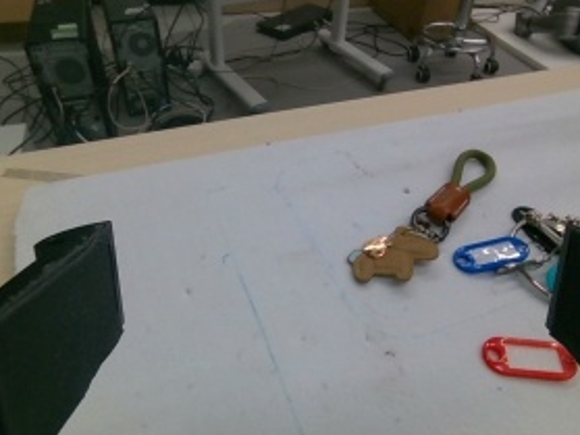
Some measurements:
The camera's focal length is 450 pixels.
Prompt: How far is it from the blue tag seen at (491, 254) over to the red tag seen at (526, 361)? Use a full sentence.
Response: From the blue tag seen at (491, 254) to the red tag seen at (526, 361) it is 72 mm.

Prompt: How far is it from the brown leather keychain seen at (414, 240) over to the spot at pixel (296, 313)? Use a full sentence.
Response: From the brown leather keychain seen at (414, 240) to the spot at pixel (296, 313) it is 93 mm.

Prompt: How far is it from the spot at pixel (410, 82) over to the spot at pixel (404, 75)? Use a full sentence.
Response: From the spot at pixel (410, 82) to the spot at pixel (404, 75) it is 59 mm.

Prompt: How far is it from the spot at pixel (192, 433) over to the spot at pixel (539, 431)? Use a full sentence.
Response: From the spot at pixel (192, 433) to the spot at pixel (539, 431) it is 163 mm.

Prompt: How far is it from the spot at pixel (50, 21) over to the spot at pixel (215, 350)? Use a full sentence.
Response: From the spot at pixel (50, 21) to the spot at pixel (215, 350) it is 1436 mm.

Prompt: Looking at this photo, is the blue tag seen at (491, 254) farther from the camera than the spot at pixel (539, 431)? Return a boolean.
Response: true

